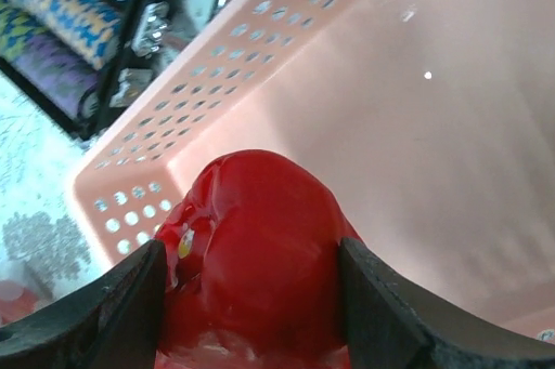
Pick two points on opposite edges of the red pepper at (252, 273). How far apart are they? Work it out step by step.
Physical size ≈ 4.7 cm
Edges: (168, 271), (338, 277)
Size in the image = √((338 − 168)² + (277 − 271)²) = 170 px
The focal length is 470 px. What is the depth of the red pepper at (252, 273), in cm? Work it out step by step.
Distance from the camera = focal length × physical size ÷ size in the image = 470 × 4.7 ÷ 170 = 13.0 cm
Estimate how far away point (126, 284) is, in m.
0.103
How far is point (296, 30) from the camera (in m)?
0.246
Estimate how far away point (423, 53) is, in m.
0.241
